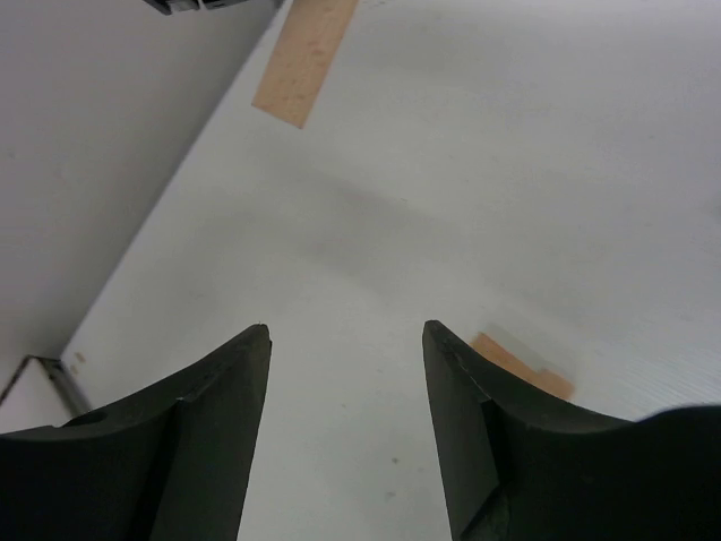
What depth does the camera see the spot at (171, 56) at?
69.5 centimetres
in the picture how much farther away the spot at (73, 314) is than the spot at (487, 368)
64.5 centimetres
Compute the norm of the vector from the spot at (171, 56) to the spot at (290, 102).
62.1 centimetres
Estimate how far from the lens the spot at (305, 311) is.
47.8 centimetres
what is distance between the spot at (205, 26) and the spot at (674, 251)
72.4 centimetres
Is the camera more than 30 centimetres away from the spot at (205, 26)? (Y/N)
Y
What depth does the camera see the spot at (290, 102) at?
19.7 centimetres
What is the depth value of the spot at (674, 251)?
33.1 centimetres
